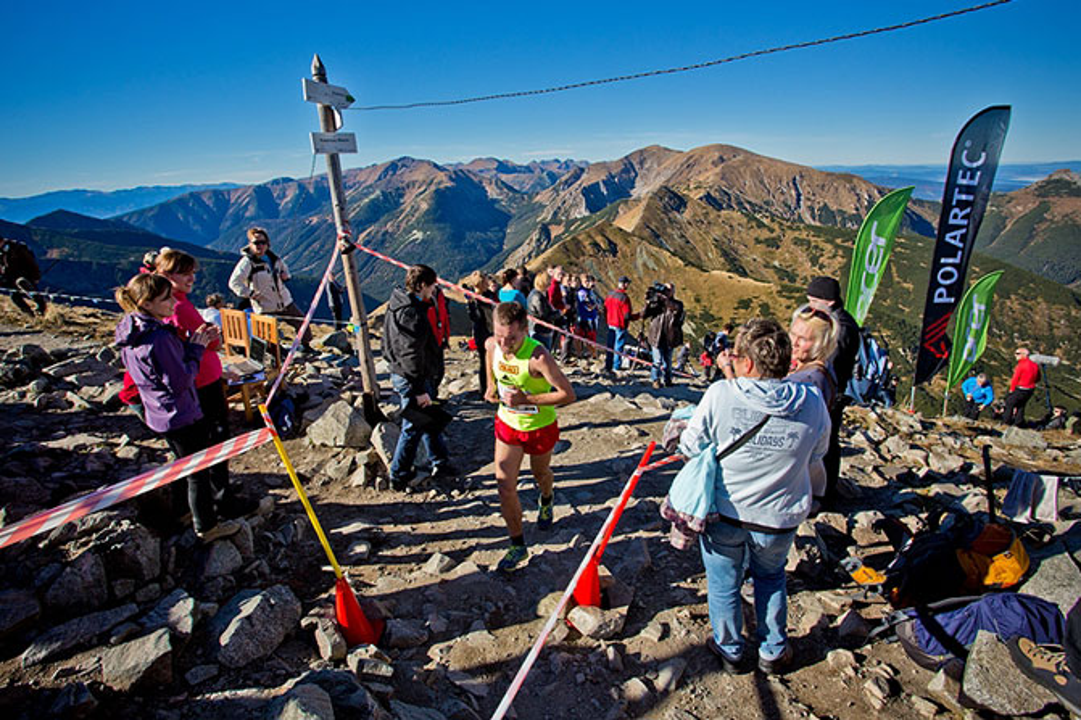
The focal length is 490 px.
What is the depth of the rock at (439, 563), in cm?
434.0
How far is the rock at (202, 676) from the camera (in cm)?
285.9
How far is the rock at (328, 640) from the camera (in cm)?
319.3
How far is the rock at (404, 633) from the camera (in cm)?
347.5
